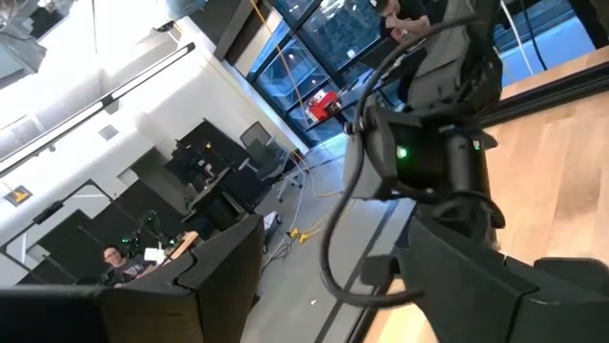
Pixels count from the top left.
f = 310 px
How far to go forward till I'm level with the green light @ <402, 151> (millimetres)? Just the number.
141

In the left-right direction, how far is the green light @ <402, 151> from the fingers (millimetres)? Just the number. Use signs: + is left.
-66

